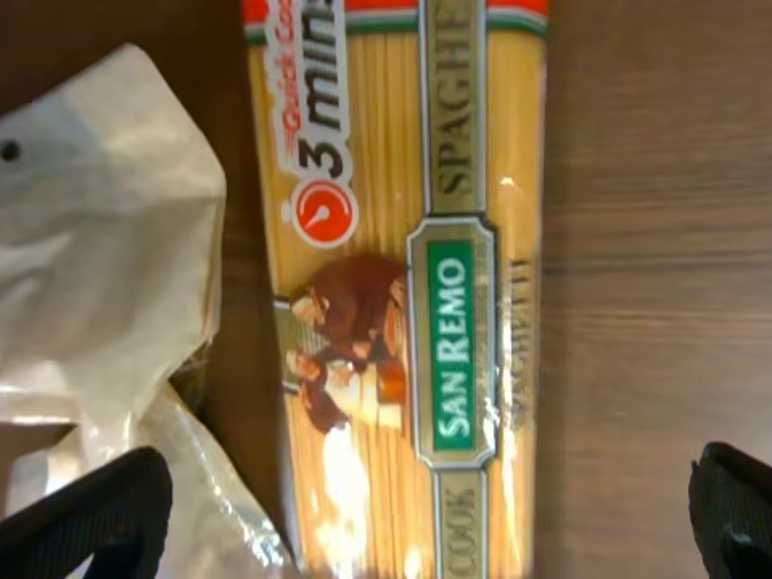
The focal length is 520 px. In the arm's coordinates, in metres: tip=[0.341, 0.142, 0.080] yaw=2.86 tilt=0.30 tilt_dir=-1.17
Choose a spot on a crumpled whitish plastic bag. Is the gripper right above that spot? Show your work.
Crumpled whitish plastic bag: at (68, 275)
Spot straight below the gripper: (482, 360)
Error right in the image ≈ -0.136 m
Error up in the image ≈ 0.020 m
Image right, in the arm's axes = (cos(yaw), sin(yaw)) = (cos(2.86), sin(2.86)) = (-0.961, 0.278)
Image up, in the arm's axes = (-sin(yaw), cos(yaw)) = (-0.278, -0.961)
Move = error right × image right + error up × image up = -0.136 × (-0.961, 0.278) + 0.020 × (-0.278, -0.961) = (0.125, -0.057) m
Goal = tip + move = (0.341, 0.142) + (0.125, -0.057) = (0.466, 0.085) m
Length of the move = √(0.125² + (-0.057)²) = 0.137 m
Lined up (within 0.02 m)? 0.137 ≥ 0.02, so no
